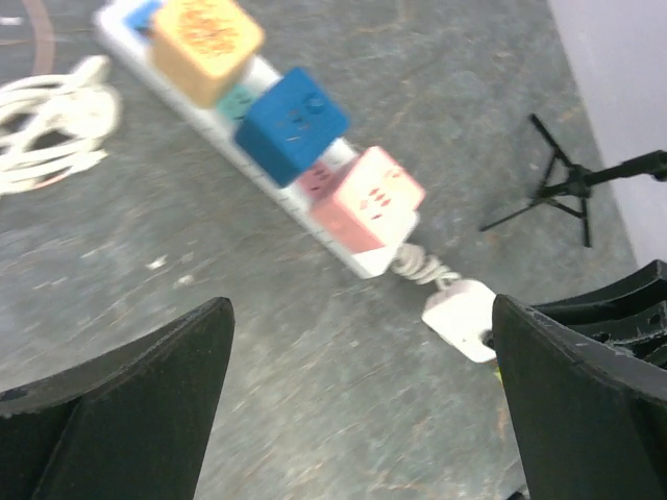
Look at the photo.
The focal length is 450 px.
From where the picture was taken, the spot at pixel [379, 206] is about 13.6 inches away.
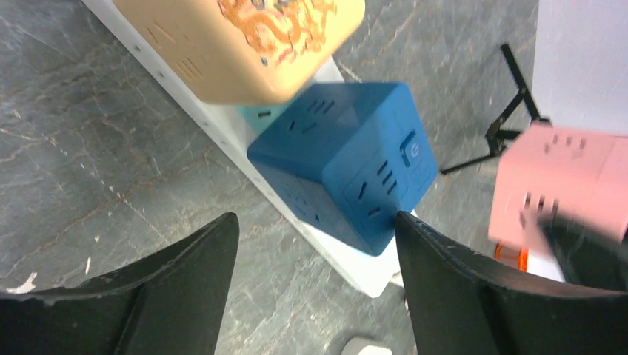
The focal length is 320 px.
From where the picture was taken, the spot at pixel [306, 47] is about 3.9 inches away.
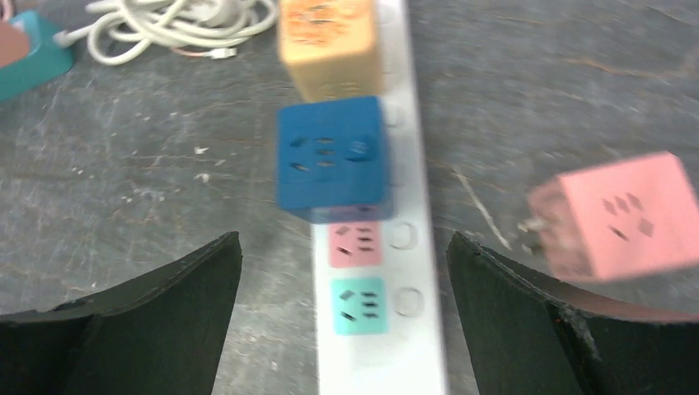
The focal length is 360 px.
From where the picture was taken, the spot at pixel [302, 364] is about 10.0 inches away.
